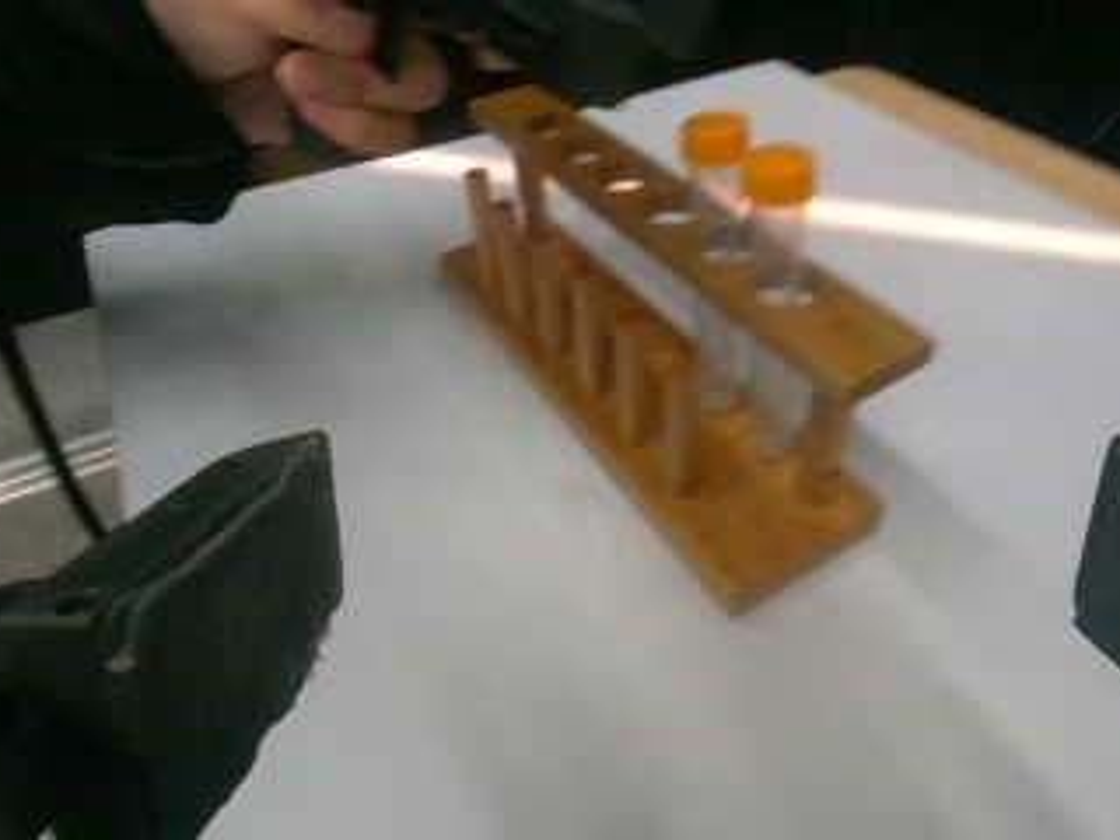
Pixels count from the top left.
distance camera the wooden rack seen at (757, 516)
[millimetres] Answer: 260 millimetres
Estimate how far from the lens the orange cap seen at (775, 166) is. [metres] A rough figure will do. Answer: 0.21 metres
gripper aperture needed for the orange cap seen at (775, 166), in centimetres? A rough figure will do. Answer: 2 centimetres
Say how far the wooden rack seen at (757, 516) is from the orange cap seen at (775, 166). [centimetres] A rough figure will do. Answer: 12 centimetres
